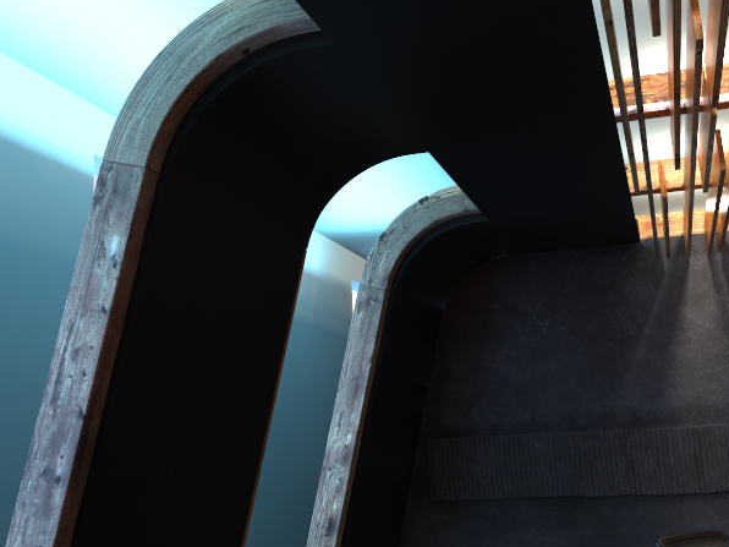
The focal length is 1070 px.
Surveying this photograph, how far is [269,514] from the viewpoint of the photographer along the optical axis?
7806 millimetres

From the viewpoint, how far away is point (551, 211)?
260 inches

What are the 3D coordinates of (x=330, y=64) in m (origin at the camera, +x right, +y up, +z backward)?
(-0.12, 0.76, -3.86)

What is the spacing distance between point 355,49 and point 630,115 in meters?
1.71

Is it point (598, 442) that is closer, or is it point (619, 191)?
point (619, 191)

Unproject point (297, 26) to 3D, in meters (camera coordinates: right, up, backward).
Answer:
(-0.23, 0.85, -3.62)

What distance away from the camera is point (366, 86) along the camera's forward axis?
13.5ft

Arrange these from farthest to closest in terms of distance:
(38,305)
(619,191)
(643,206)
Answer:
(643,206), (619,191), (38,305)

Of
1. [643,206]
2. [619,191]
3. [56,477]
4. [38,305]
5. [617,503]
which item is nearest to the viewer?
[56,477]

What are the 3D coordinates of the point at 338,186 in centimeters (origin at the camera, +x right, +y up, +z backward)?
(-13, 42, -517)

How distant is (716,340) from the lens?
7821 mm

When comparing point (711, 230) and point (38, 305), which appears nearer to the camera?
point (38, 305)

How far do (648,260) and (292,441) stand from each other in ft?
9.87

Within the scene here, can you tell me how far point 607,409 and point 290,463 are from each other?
238 cm

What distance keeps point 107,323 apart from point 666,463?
17.2 feet

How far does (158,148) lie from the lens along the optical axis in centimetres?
371

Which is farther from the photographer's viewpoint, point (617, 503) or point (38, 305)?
point (617, 503)

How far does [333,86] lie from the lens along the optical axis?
13.4ft

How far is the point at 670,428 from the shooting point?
781 cm

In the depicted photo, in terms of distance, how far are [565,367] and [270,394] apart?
3.52m

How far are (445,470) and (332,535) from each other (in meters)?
1.71

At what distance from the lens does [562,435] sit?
26.2ft

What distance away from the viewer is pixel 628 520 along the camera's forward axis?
7828mm
